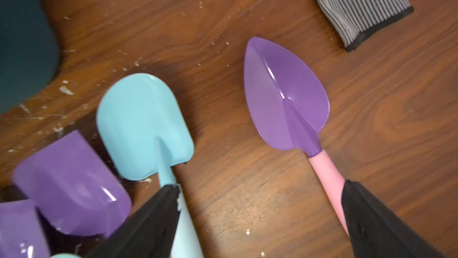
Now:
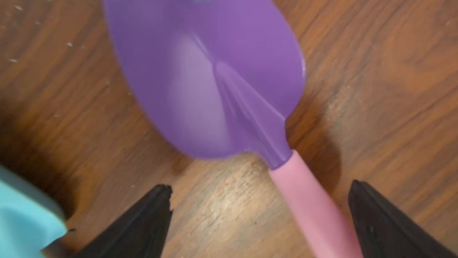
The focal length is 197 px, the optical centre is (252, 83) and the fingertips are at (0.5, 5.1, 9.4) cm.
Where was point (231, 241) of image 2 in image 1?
[271, 201]
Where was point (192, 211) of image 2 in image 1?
[254, 173]
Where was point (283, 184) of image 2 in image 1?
[316, 164]
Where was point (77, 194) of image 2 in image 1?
[198, 141]
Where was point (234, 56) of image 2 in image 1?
[295, 97]
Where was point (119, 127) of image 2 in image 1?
[234, 112]
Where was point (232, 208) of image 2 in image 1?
[277, 177]
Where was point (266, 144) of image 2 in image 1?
[308, 143]
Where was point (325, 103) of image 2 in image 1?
[341, 132]
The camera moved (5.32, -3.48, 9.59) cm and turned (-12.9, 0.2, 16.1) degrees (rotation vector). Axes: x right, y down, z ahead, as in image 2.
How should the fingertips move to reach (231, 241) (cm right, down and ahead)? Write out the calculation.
In image 1: (271, 201)
Lens distortion: small
With the camera's turn undone = (271, 201) rotated by (12.9, -0.2, -16.1) degrees = (292, 139)
Disparity in y = 139 − 241 = -102 px
Pixels from centre = 139 − 83 = 56 px
Depth = (focal length × move down − pixels from centre × move ahead) ÷ disparity = (197 × (-3.48) − 56 × 9.59) ÷ (-102) = (-685.56 − 537.04) ÷ (-102) = -1222.6 ÷ (-102) = 12.0 cm
Right of the camera ≈ -1.3 cm
Down from the camera ≈ 9.0 cm
Offset = (right, down, depth) − fingertips = (-1.3, 9.0, 12.0) − (0.5, 5.1, 9.4) = (-1.8, 3.9, 2.6) cm
Between the fingers? no
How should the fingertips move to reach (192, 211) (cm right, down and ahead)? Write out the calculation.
In image 1: (254, 173)
Lens distortion: small
With the camera's turn undone = (254, 173) rotated by (12.9, -0.2, -16.1) degrees = (270, 121)
Disparity in y = 121 − 211 = -90 px
Pixels from centre = 121 − 83 = 38 px
Depth = (focal length × move down − pixels from centre × move ahead) ÷ disparity = (197 × (-3.48) − 38 × 9.59) ÷ (-90) = (-685.56 − 364.42) ÷ (-90) = -1049.98 ÷ (-90) = 11.7 cm
Right of the camera ≈ -3.6 cm
Down from the camera ≈ 7.1 cm
Offset = (right, down, depth) − fingertips = (-3.6, 7.1, 11.7) − (0.5, 5.1, 9.4) = (-4.1, 2.0, 2.3) cm
Between the fingers? no
